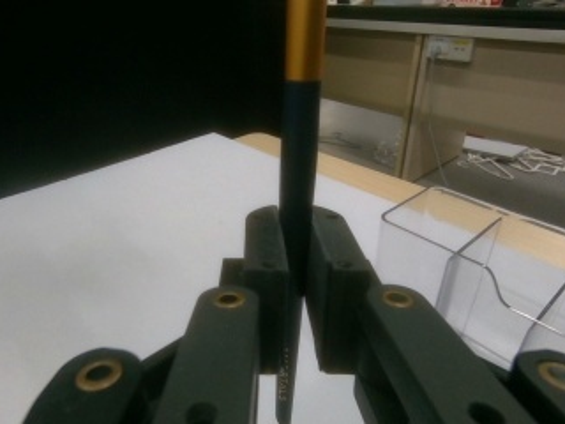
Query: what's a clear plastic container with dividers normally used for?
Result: keeping small items sorted
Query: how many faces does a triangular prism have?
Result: a triangular prism has five faces.
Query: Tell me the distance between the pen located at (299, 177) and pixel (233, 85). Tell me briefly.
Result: Around 114.4 cm.
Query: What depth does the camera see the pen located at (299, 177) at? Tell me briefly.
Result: Approximately 9.1 cm.
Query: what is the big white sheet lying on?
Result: a light wooden table
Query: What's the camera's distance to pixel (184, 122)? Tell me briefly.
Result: Its depth is about 104.9 cm.
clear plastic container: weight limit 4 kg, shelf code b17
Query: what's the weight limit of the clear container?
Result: 4 kg
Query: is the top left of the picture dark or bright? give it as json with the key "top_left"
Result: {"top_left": "dark"}
